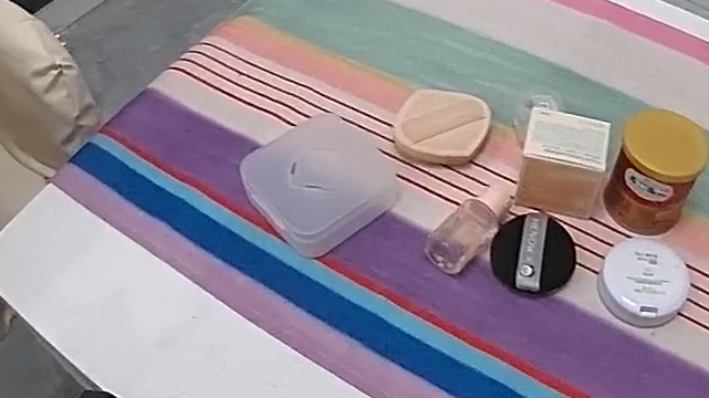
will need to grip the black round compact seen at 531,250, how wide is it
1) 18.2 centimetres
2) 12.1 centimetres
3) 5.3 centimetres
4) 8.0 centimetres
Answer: 3)
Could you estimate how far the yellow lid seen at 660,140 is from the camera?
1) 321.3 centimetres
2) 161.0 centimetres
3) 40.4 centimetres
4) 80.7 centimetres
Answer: 3)
